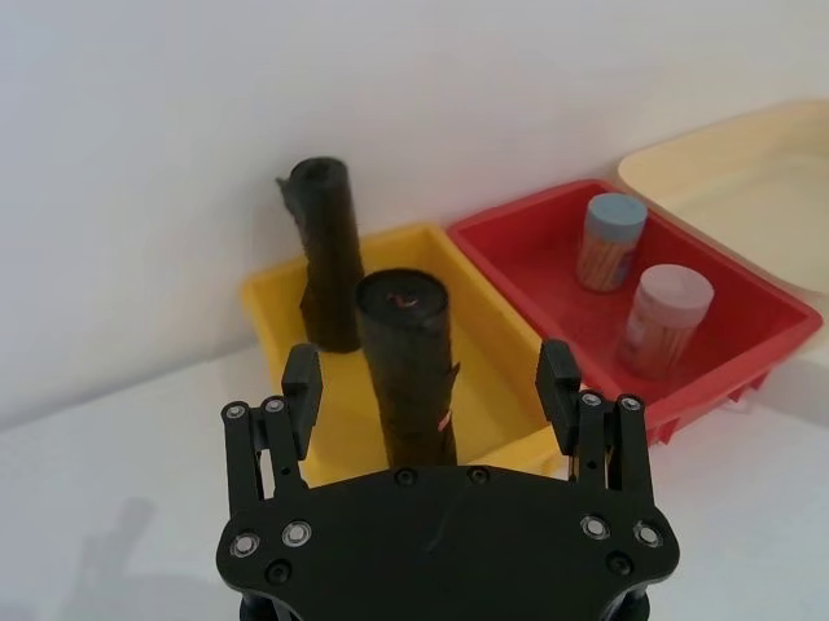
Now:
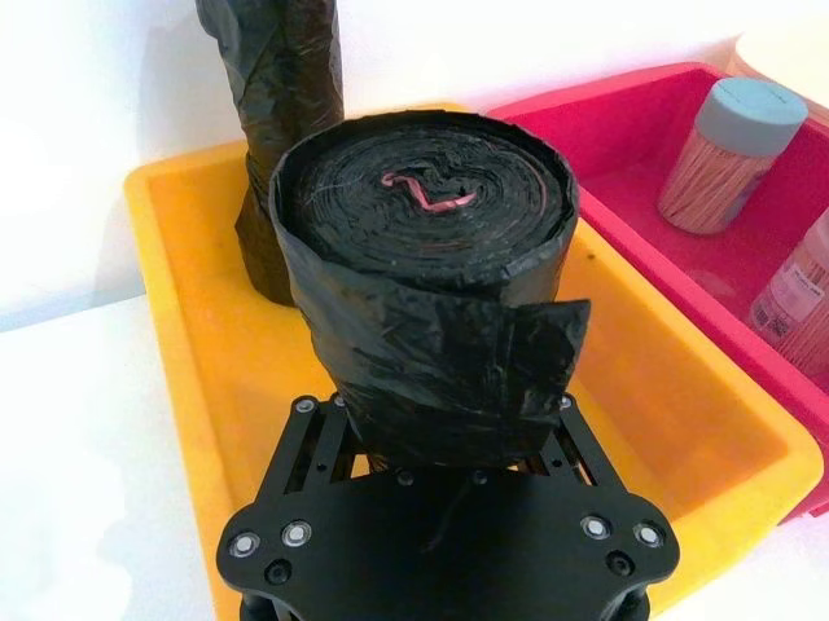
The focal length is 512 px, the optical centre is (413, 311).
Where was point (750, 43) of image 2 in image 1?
[631, 161]
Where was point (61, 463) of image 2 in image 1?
[212, 444]
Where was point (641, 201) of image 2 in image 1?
[565, 270]
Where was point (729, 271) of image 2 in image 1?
[619, 315]
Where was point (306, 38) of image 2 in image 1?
[339, 216]
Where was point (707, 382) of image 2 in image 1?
hidden
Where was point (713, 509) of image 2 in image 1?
[538, 434]
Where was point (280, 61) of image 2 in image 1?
[327, 227]
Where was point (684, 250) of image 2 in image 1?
[590, 302]
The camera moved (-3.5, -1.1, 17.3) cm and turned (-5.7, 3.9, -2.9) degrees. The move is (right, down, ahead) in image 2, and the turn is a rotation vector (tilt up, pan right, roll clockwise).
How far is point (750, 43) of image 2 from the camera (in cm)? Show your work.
Match in image 1: (631, 161)
Lens distortion: small
Without the rotation = (631, 161) rotated by (5.7, -3.9, 2.9) degrees = (606, 119)
Disparity in x = 606 - 750 = -144 px
Pixels from centre = 606 - 413 = 193 px
Depth = (focal length * move right - pixels from centre * move ahead) / disparity = (512 * (-3.5) - 193 * 17.3) / (-144) = (-1792 - 3338.9) / (-144) = -5130.9 / (-144) = 35.6 cm
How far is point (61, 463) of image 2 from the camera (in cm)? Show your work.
Match in image 1: (212, 444)
Lens distortion: small
Without the rotation = (212, 444) rotated by (5.7, -3.9, 2.9) degrees = (170, 383)
Disparity in x = 170 - 61 = 109 px
Pixels from centre = 170 - 413 = -243 px
Depth = (focal length * move right - pixels from centre * move ahead) / disparity = (512 * (-3.5) - (-243) * 17.3) / 109 = (-1792 - (-4203.9)) / 109 = 2411.9 / 109 = 22.1 cm
